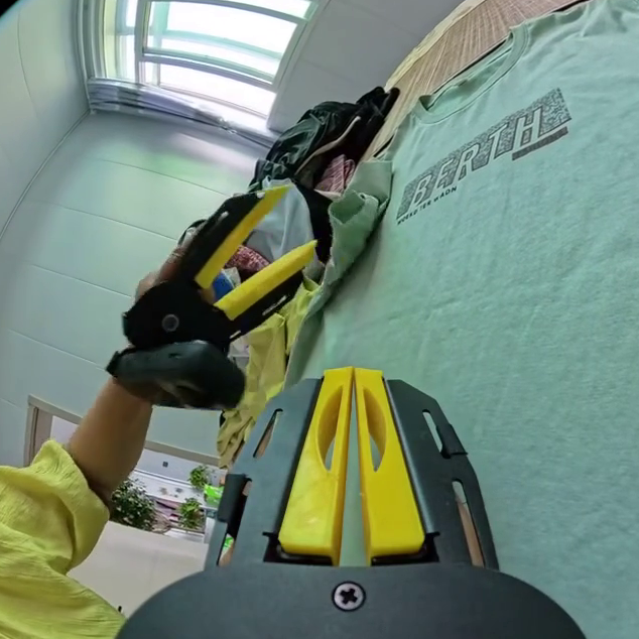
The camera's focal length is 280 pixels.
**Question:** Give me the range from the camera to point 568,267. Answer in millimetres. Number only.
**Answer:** 146

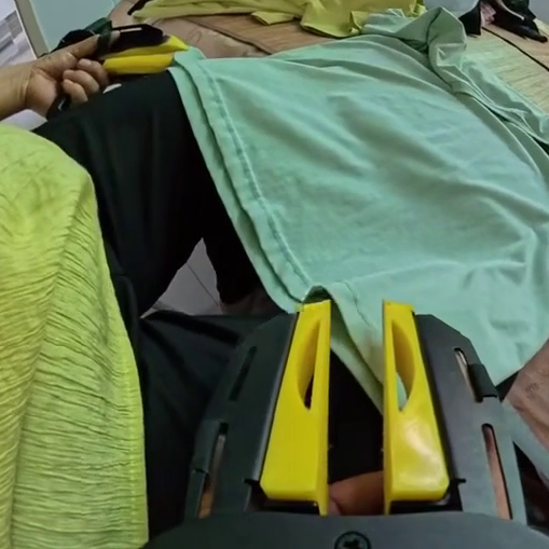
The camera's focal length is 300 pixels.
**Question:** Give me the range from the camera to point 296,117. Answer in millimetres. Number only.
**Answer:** 465

